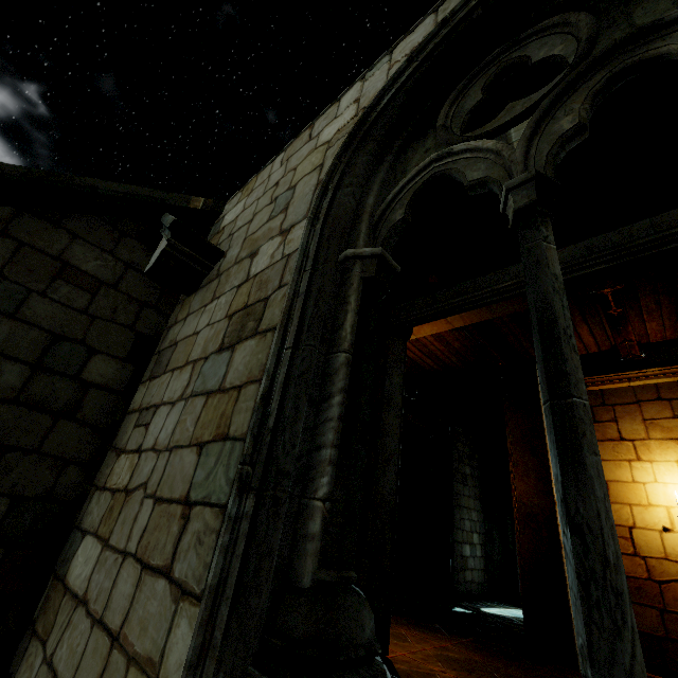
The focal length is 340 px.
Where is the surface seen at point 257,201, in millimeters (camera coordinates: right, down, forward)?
(-933, -1579, 3902)

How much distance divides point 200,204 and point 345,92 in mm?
2419

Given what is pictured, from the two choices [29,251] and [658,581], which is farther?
[658,581]

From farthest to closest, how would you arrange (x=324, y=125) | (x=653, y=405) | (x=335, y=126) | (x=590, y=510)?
(x=653, y=405)
(x=324, y=125)
(x=335, y=126)
(x=590, y=510)

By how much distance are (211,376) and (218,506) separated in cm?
107

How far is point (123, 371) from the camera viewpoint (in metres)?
3.72

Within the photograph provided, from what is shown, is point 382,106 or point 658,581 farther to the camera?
point 658,581

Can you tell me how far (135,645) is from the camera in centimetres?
170

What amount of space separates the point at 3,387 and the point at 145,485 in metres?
1.77

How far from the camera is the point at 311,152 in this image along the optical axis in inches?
133

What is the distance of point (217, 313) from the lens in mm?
3125

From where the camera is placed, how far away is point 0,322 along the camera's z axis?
3.08 meters

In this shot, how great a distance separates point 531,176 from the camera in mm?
1615

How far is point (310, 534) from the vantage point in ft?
4.91

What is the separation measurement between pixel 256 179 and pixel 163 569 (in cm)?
424

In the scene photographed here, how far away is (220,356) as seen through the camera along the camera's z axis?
8.64 feet

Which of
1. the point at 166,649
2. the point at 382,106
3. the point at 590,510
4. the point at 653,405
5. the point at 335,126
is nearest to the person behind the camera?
the point at 590,510

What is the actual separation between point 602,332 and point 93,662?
790 centimetres

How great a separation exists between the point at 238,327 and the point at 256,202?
1.97 m

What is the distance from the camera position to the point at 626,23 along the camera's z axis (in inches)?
67.7

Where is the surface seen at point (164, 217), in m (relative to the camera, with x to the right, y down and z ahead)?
(-2.15, -1.49, 4.18)

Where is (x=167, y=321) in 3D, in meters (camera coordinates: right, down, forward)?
(-2.12, -0.22, 4.21)

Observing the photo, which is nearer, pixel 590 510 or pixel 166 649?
pixel 590 510
